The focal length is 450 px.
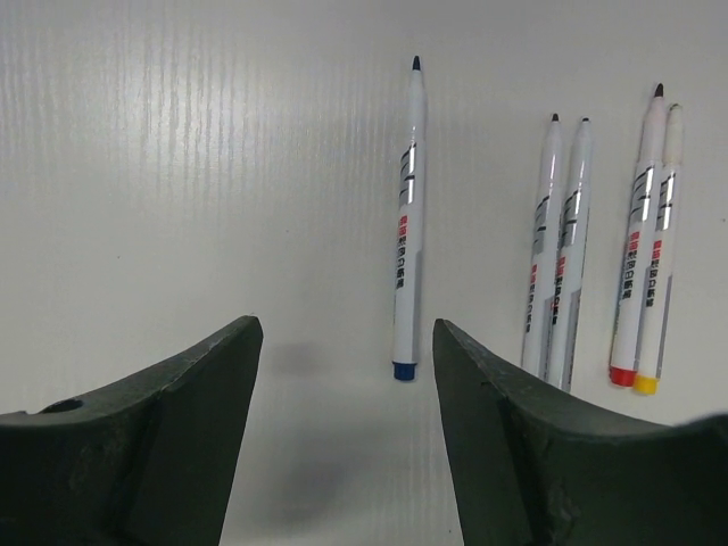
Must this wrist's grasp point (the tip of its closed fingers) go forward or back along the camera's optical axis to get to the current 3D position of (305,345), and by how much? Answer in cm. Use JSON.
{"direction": "forward", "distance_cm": 3.6}

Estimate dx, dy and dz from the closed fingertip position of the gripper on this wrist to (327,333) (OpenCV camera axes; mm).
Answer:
(-16, 5, 37)

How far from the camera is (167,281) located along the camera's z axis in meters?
0.18

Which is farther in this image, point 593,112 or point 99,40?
point 593,112

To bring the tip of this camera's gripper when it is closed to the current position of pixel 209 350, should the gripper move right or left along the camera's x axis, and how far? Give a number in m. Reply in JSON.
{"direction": "left", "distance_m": 0.039}

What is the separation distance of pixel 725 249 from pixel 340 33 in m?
0.20

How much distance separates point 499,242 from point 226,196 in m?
0.12

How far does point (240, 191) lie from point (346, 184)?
0.04 metres

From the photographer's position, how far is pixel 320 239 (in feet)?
0.61

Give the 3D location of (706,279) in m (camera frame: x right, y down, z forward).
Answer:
(0.158, 0.001, 0.203)

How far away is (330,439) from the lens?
18.7 cm

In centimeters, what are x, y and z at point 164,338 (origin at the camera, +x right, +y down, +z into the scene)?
(-8.0, 2.5, 18.0)

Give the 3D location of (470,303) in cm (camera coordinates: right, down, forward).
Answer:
(4.6, 1.2, 19.2)

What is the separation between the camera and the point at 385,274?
188 millimetres

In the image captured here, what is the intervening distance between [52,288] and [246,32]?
0.423ft

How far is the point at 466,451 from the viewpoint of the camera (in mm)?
101

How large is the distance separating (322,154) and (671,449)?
166 millimetres

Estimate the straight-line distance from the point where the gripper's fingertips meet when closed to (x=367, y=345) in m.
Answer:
0.04

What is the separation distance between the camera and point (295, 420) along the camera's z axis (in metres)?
0.19

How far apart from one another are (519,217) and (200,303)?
5.48 inches

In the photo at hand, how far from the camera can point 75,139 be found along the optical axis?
175 millimetres

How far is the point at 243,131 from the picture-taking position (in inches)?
7.13

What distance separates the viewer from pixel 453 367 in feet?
0.39
